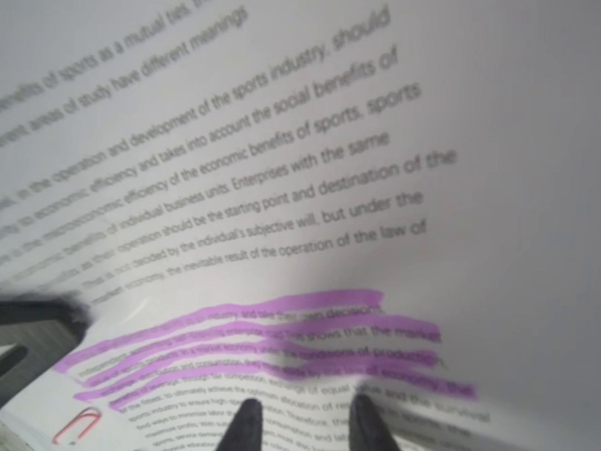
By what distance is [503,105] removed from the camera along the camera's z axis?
5.2cm

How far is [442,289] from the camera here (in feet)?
0.222

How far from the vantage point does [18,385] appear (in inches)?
3.59

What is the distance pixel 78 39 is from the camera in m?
0.071

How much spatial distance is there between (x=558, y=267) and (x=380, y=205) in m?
0.034

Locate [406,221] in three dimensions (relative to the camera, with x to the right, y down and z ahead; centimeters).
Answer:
(2.2, -0.1, 6.5)

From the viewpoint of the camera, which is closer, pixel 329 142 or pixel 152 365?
pixel 329 142

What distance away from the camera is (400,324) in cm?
7.5

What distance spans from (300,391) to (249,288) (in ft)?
0.124

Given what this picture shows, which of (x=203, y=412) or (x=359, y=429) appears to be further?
(x=203, y=412)

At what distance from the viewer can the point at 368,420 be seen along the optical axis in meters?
0.081

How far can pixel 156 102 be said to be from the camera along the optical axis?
7.1 centimetres

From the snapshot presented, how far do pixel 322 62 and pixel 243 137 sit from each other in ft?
0.072

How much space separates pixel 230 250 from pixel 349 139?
43 mm

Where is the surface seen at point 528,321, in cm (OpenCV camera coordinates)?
(4.7, 1.9, 6.3)

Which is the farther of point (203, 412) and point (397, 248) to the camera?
point (203, 412)

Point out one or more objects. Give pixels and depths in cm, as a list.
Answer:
- purple-highlighted document (331, 181): 6.7 cm

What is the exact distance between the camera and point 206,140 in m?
0.071
